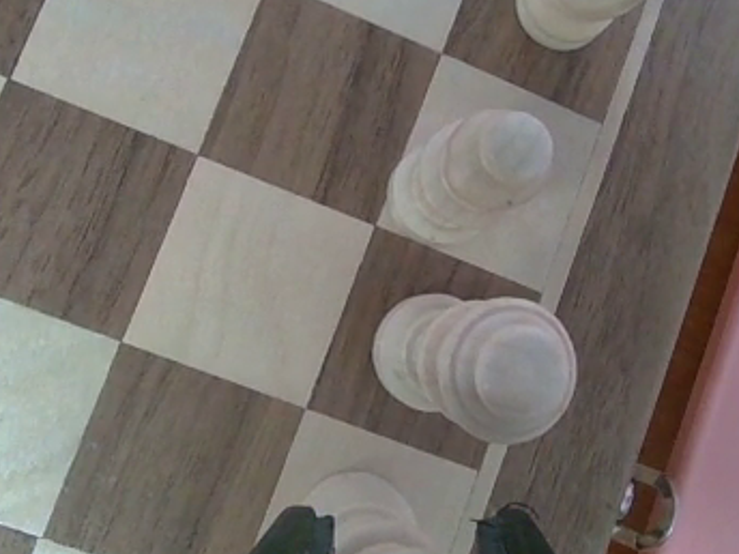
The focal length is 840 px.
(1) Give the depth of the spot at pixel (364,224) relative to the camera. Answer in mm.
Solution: approximately 134 millimeters
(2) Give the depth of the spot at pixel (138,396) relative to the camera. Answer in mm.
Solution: approximately 128 millimeters
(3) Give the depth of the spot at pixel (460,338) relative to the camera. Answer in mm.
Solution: approximately 91 millimeters
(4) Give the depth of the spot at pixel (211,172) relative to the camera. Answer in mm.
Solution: approximately 130 millimeters
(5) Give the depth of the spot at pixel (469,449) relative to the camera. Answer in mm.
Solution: approximately 135 millimeters
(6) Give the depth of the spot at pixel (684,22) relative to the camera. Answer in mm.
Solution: approximately 144 millimeters
